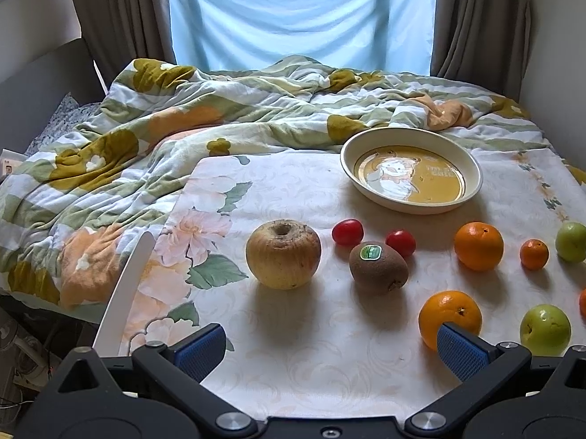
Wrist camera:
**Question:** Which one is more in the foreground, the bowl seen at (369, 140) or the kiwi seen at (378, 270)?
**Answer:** The kiwi.

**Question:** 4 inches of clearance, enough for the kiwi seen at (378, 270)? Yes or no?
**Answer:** Yes.

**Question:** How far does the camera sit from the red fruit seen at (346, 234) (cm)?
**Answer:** 35.6 centimetres.

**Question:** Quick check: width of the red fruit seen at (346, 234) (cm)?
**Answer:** 3.5 centimetres.

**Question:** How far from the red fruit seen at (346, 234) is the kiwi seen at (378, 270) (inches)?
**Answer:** 2.8 inches.

